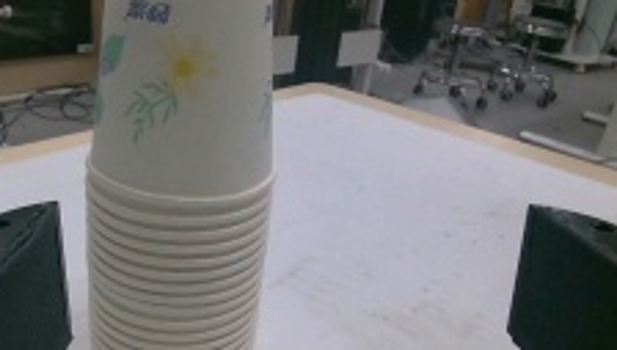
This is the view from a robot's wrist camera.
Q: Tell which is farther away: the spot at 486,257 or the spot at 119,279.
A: spot at 486,257
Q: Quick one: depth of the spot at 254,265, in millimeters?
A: 230
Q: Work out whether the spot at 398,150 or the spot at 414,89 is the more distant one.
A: spot at 414,89
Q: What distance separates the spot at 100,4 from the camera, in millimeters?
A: 2798
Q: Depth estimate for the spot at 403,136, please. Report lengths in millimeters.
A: 639
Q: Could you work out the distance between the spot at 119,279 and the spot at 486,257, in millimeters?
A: 276
